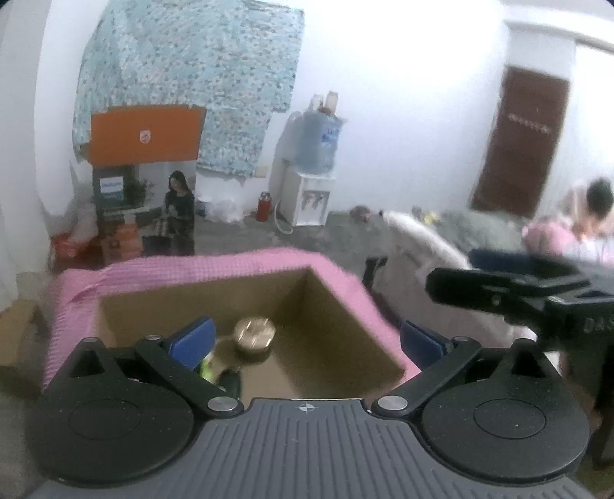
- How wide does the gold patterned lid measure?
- about 5.6 centimetres
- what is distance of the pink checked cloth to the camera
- about 37.5 centimetres
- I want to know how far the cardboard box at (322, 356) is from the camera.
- about 41.6 centimetres
